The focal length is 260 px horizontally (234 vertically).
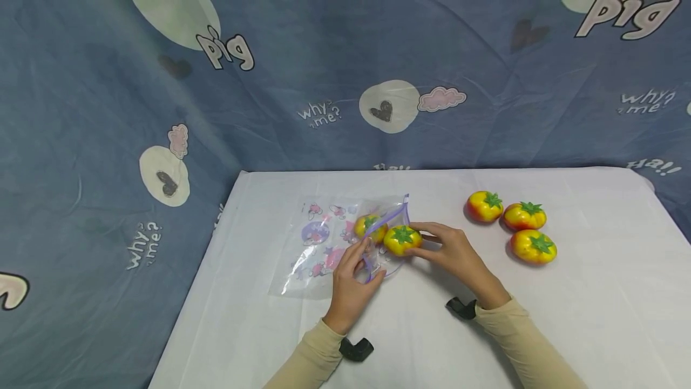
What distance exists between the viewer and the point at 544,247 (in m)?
0.470

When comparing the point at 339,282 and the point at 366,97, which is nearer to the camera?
the point at 339,282

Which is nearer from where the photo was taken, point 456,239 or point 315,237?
point 456,239

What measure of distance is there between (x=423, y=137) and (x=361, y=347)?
1.587 feet

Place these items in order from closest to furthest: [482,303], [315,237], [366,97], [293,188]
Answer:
[482,303] → [366,97] → [315,237] → [293,188]

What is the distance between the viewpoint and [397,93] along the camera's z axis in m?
0.494

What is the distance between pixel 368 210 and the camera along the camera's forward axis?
61.6 cm

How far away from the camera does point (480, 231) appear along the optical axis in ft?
1.867

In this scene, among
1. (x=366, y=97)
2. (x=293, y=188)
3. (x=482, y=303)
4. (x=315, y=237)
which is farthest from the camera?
(x=293, y=188)

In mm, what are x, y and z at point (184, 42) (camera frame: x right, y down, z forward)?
(-291, -289, 447)

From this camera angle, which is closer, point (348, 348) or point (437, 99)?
point (348, 348)

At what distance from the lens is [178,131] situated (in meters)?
0.548

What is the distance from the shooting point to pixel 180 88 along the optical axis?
20.68 inches

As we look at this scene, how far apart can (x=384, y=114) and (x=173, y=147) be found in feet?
1.413

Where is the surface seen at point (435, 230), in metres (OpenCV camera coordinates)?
(0.140, 0.070, 0.454)

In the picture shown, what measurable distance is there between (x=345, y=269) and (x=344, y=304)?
0.060 metres

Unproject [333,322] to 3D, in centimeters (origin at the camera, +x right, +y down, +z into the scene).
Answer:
(-3.4, 22.9, 41.9)

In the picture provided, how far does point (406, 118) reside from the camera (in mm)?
546

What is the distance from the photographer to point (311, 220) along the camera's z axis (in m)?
0.623

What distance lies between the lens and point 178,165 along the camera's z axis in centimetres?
52.5

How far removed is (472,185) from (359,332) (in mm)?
435

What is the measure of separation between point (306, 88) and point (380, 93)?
0.464 feet

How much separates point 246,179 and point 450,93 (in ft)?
1.842
